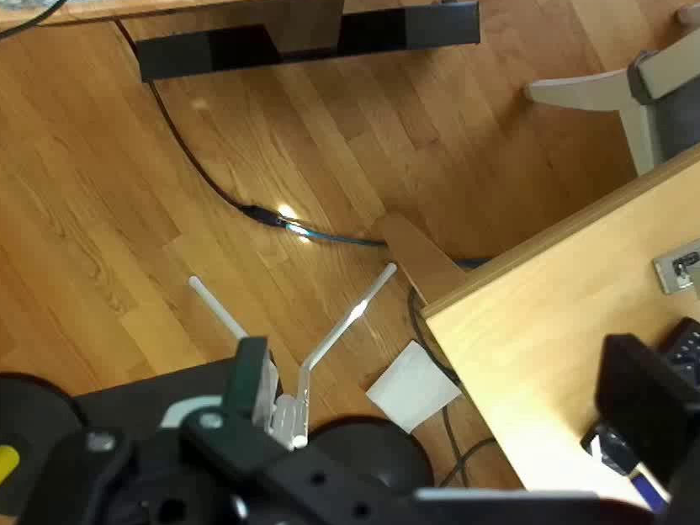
what is distance of the surface at (585, 53) to the camera
A rough figure will do.
Approximately 1.3 meters.

How far does the surface at (354, 433) lie from the point of view of this shot? A rough figure will do.
Approximately 1.4 meters.

Where along the depth axis is the surface at (163, 71), counting from the camera? A rough figure will do.
Approximately 1.3 meters.

How far does the camera sit from the surface at (18, 62)? A rough figure will do.
Approximately 1.3 meters.

Find how much deeper the surface at (349, 186) is than the surface at (426, 519) in this image. A rough figure will do.
Approximately 1.3 meters.

Quick check: how far is the surface at (18, 62) from the surface at (612, 368)? A rough figure will do.
Approximately 1.4 meters.

I want to know how far the surface at (585, 53) is from the surface at (426, 519). A rough figure will do.
Approximately 1.4 meters.

How far off is the surface at (349, 186) from the surface at (354, 433)? A rough figure will do.
Approximately 0.6 meters.

